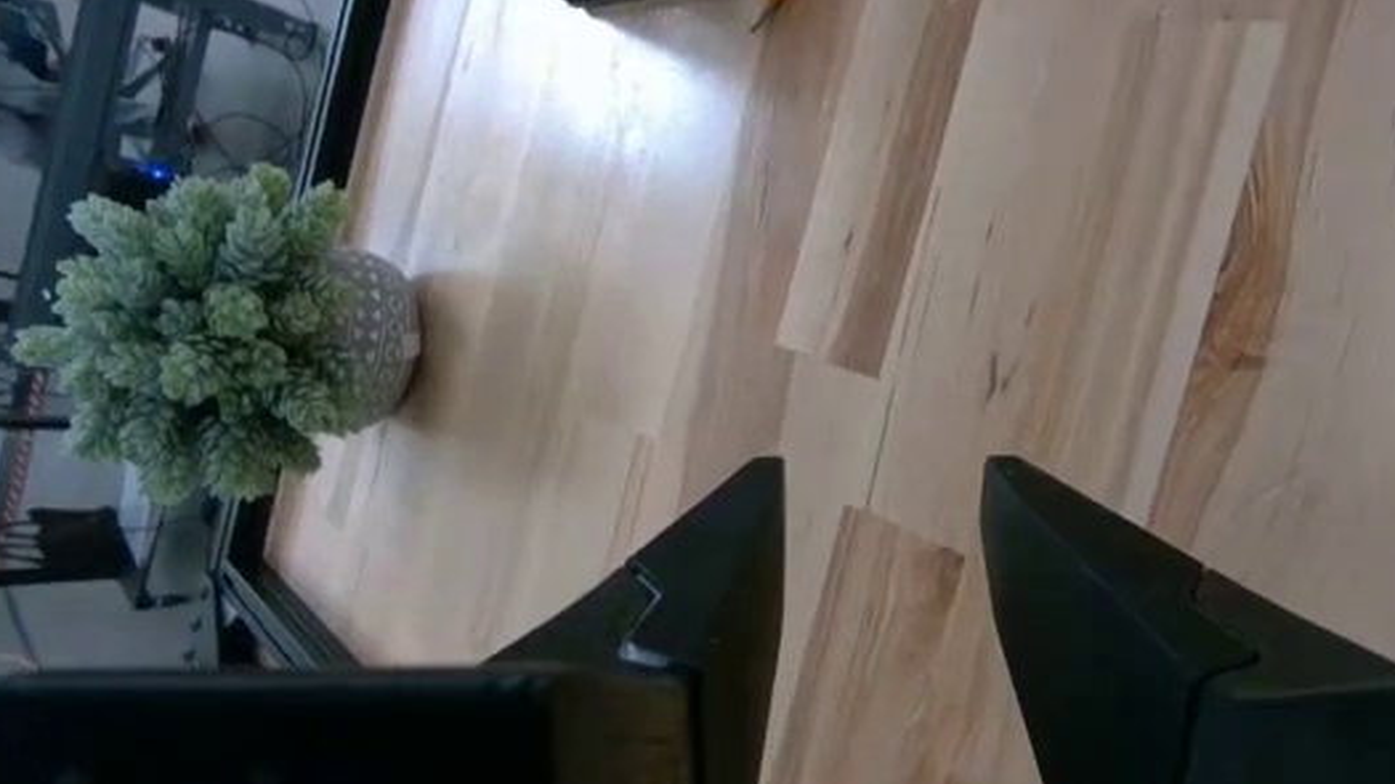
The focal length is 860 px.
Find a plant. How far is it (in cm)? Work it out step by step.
Location: (197, 357)
Endpoints: (172, 188), (194, 490)
Size in the image = sqrt((194 - 172)**2 + (490 - 188)**2) = 303 px
Actual size ~ 12.7 cm
Depth = focal length * actual size / size in the image = 860 * 12.7 / 303 = 36.0 cm
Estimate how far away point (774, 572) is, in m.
0.089
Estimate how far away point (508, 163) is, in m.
0.403
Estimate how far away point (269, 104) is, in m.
2.950
